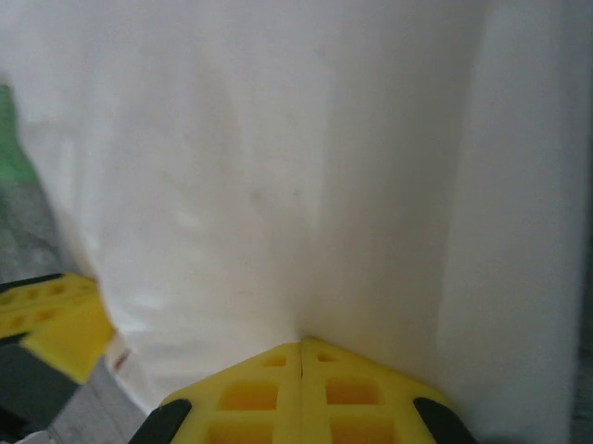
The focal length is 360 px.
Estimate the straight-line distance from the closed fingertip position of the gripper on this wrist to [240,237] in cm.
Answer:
3.8

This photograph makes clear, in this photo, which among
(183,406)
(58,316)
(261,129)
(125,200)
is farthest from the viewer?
(58,316)

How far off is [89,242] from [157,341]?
61 mm

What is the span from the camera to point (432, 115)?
6.3 centimetres

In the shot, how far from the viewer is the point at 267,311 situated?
107 mm

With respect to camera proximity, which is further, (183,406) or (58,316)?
(58,316)

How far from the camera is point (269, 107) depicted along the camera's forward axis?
0.087m

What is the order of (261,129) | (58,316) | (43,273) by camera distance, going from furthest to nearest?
(43,273) → (58,316) → (261,129)

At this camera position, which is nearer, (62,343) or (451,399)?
(451,399)

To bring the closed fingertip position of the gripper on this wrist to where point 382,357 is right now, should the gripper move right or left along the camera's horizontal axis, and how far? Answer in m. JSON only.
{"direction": "right", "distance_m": 0.019}

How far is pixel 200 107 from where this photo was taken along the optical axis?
105mm

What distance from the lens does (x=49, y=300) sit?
176mm

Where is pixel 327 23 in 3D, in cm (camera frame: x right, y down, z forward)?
(0.6, -4.0, 7.2)

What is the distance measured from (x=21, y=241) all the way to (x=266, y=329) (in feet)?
1.225

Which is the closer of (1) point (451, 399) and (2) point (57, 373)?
(1) point (451, 399)

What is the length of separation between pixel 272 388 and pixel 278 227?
0.040 meters

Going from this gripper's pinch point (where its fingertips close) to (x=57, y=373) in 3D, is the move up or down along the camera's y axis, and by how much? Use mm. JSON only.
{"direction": "down", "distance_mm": 33}

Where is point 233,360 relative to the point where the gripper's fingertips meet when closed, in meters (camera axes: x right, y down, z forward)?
(-0.023, 0.012, 0.030)

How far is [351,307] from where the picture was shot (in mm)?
85

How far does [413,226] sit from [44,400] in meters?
0.189

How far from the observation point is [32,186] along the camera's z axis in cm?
27.6

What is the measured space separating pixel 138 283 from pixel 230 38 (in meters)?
0.102

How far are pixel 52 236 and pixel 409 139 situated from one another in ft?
0.964

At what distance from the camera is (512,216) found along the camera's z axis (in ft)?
0.194

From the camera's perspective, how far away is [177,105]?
0.367 ft

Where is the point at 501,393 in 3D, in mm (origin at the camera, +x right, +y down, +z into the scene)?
(38, 32, 67)

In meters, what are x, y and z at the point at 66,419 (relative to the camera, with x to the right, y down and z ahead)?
(-0.302, 0.258, 0.467)
